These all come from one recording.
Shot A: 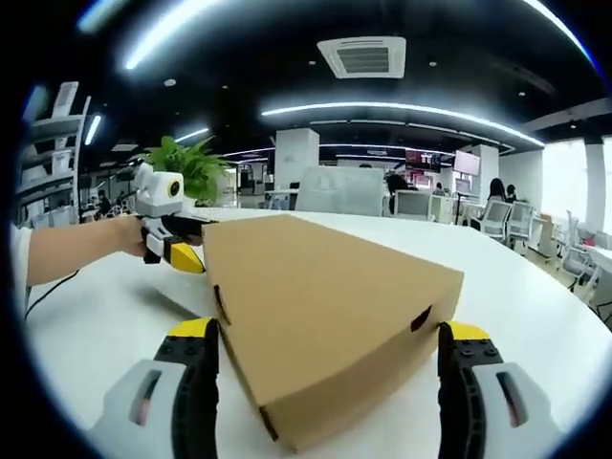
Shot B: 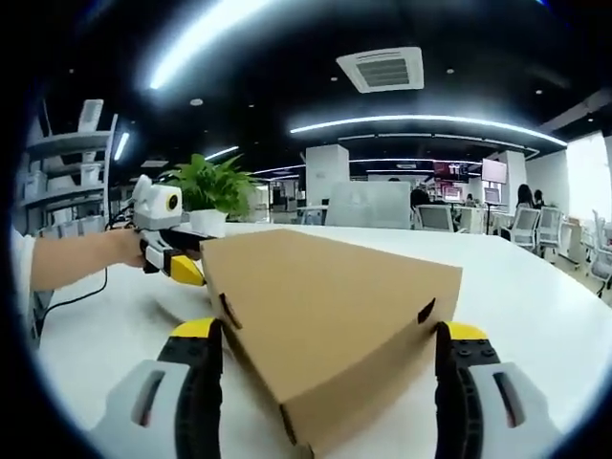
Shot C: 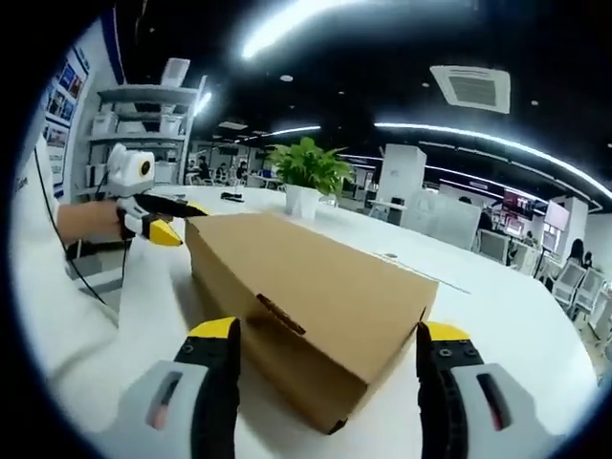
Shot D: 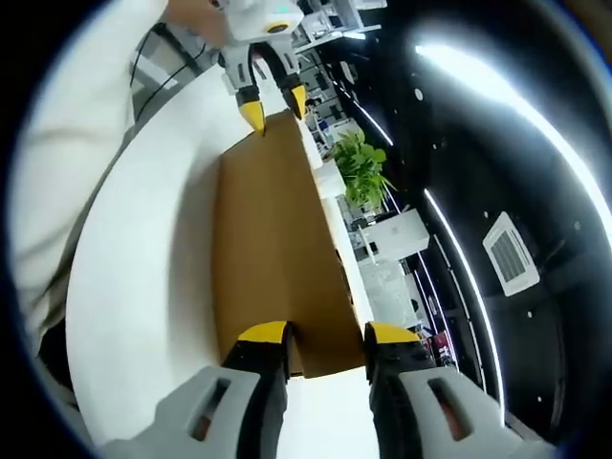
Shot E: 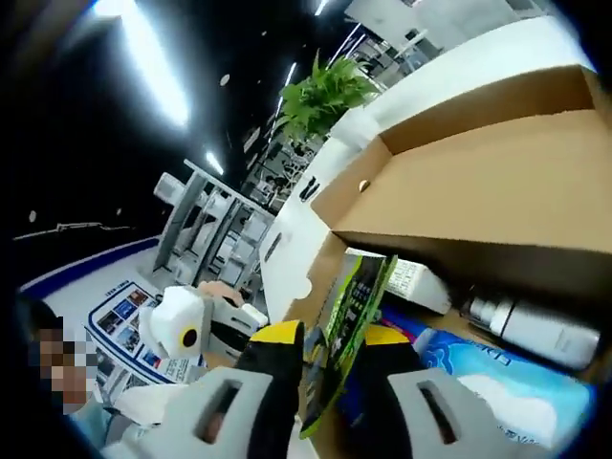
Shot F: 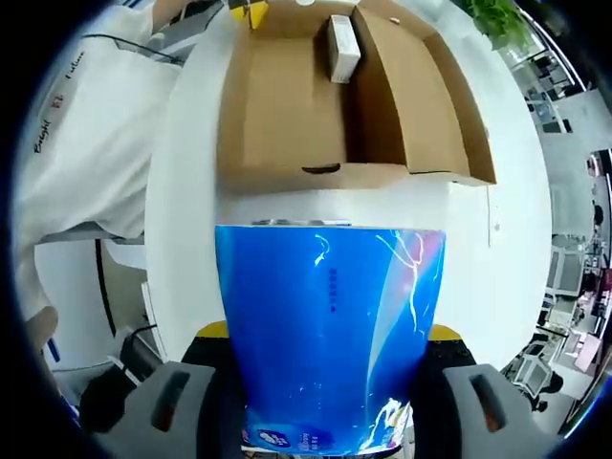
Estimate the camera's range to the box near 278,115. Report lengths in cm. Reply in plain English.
The distance from the camera to the box near 278,115 is 22 centimetres.

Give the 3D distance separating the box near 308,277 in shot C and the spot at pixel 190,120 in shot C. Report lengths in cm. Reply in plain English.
In the real scene, the box near 308,277 in shot C and the spot at pixel 190,120 in shot C are separated by 236 centimetres, point to point.

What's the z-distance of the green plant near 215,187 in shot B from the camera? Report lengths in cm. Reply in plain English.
The estimated depth of the green plant near 215,187 in shot B from the camera is 62 centimetres.

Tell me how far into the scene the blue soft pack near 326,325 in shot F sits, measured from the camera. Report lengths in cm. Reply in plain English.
The camera sees the blue soft pack near 326,325 in shot F at a depth of 6 centimetres.

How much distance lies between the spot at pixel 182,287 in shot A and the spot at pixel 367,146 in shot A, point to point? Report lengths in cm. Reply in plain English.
The vector from the spot at pixel 182,287 in shot A to the spot at pixel 367,146 in shot A has a length of 585 centimetres.

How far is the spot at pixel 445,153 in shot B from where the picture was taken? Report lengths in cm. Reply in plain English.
Looking through the camera, the spot at pixel 445,153 in shot B is about 481 centimetres away.

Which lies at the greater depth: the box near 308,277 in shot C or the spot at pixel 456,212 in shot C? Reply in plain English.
Between the spot at pixel 456,212 in shot C and the box near 308,277 in shot C, the one that lies farther from the camera is the spot at pixel 456,212 in shot C.

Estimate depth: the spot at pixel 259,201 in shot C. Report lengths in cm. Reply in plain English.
The picture puts the spot at pixel 259,201 in shot C at a depth of 101 centimetres.

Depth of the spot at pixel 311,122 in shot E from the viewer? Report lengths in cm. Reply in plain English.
Measured from the camera, the spot at pixel 311,122 in shot E is 55 centimetres away.

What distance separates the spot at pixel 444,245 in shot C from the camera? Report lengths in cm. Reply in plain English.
The spot at pixel 444,245 in shot C appears at a camera distance of 84 centimetres.

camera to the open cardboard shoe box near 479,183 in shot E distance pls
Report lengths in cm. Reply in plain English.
The z-distance from the camera to the open cardboard shoe box near 479,183 in shot E is 10 centimetres.

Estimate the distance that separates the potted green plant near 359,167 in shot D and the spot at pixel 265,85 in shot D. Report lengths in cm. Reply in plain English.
The vector from the potted green plant near 359,167 in shot D to the spot at pixel 265,85 in shot D has a length of 61 centimetres.

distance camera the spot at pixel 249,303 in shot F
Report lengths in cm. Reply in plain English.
The distance from the camera to the spot at pixel 249,303 in shot F is 7 centimetres.

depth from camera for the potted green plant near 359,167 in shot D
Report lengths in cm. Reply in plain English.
The distance between the lens and the potted green plant near 359,167 in shot D is 77 centimetres.

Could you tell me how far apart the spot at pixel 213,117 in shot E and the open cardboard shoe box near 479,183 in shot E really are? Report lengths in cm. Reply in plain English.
Taking depth into account, the spot at pixel 213,117 in shot E and the open cardboard shoe box near 479,183 in shot E are 387 centimetres apart.

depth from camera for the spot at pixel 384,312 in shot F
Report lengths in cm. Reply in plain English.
The z-distance from the camera to the spot at pixel 384,312 in shot F is 6 centimetres.

